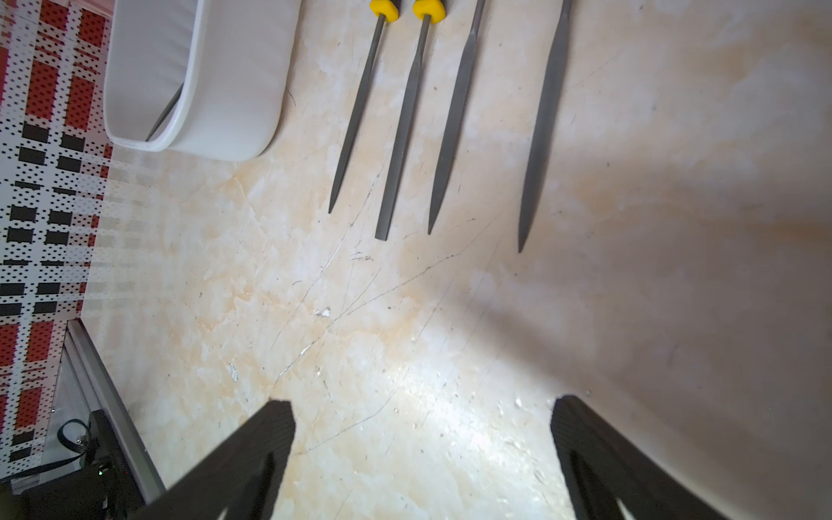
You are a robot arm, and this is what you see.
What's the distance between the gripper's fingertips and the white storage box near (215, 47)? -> About 214 millimetres straight-line.
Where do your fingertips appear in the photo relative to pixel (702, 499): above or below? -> The fingertips appear above pixel (702, 499) in the photo.
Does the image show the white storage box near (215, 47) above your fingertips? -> Yes.
